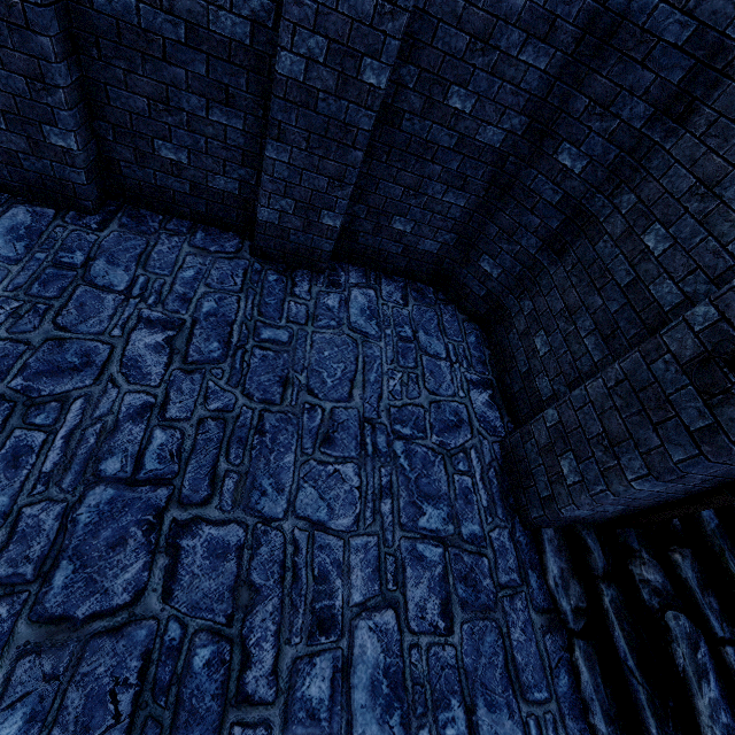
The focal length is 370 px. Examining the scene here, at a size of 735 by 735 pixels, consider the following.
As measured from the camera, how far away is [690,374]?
259 cm

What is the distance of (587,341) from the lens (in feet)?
12.5

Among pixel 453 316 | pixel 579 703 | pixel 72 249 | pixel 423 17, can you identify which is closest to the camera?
pixel 579 703

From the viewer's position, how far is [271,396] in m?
3.73

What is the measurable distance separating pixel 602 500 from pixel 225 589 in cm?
307

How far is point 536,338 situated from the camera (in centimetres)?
452

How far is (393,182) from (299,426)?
3.13 m

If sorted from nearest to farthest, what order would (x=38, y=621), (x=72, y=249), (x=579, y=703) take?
(x=38, y=621)
(x=579, y=703)
(x=72, y=249)

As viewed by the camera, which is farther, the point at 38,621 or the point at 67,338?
the point at 67,338

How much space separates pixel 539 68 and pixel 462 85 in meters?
0.75

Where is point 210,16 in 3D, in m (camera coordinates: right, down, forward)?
(-1.39, -3.10, 3.25)

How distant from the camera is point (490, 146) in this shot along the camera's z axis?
13.8ft

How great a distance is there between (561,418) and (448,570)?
1786 mm

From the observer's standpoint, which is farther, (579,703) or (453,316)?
(453,316)

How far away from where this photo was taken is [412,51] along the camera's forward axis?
3488mm

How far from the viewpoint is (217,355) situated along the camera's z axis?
379cm

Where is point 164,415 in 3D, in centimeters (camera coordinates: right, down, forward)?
(-180, 42, 327)

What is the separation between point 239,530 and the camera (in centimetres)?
295

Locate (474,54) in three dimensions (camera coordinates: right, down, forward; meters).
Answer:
(1.03, -3.00, 3.52)

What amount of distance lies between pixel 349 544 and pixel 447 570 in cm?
94

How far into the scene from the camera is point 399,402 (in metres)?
4.25

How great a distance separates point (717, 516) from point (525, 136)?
173 inches
